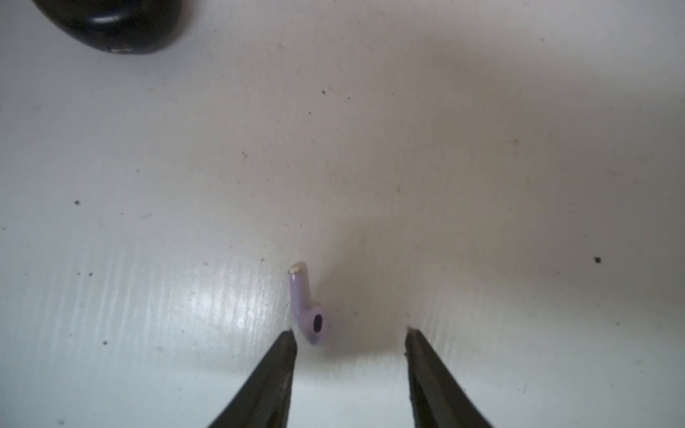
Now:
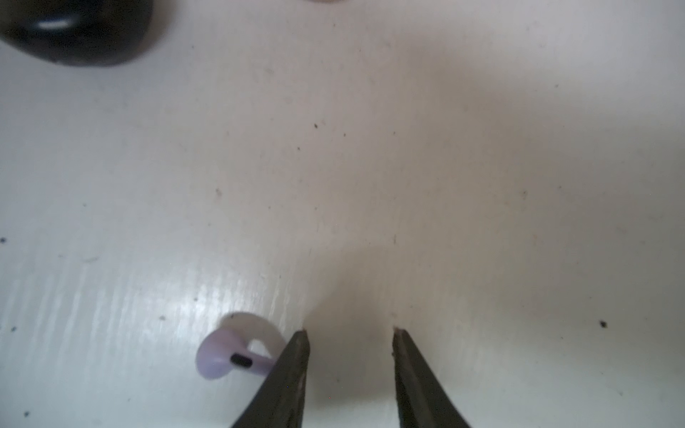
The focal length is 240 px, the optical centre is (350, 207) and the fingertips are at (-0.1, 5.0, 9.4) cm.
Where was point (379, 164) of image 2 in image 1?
[381, 123]
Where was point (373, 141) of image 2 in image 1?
[375, 102]
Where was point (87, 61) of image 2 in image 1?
[131, 49]
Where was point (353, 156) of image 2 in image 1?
[357, 117]
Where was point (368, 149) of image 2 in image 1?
[370, 110]
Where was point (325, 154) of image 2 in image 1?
[333, 116]
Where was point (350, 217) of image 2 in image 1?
[358, 171]
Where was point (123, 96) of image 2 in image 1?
[161, 79]
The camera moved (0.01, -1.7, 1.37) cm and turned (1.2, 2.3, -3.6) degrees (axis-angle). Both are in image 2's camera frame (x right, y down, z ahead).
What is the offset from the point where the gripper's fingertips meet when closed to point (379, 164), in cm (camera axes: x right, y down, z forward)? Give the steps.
Match in image 1: (381, 123)
Lens distortion: small, but non-square pixels can throw off triangulation
Depth ≈ 10.0 cm
Right of the camera = (x − centre x) × depth ÷ focal length = (379 − 350) × 10.0 ÷ 240 = 1.2 cm
Down from the camera = (y − centre y) × depth ÷ focal length = (164 − 207) × 10.0 ÷ 240 = -1.8 cm
Offset = (right, down, depth) − fingertips = (1.2, -1.8, 10.0) − (-0.1, 5.0, 9.4) = (1.3, -6.8, 0.6) cm
Between the fingers? no
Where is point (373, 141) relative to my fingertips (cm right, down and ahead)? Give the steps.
Match in image 1: (375, 102)
Lens distortion: small, but non-square pixels can throw off triangulation
Depth ≈ 9.9 cm
Right of the camera = (x − centre x) × depth ÷ focal length = (373 − 350) × 9.9 ÷ 240 = 0.9 cm
Down from the camera = (y − centre y) × depth ÷ focal length = (141 − 207) × 9.9 ÷ 240 = -2.7 cm
Offset = (right, down, depth) − fingertips = (0.9, -2.7, 9.9) − (-0.1, 5.0, 9.4) = (1.0, -7.7, 0.5) cm
Between the fingers? no
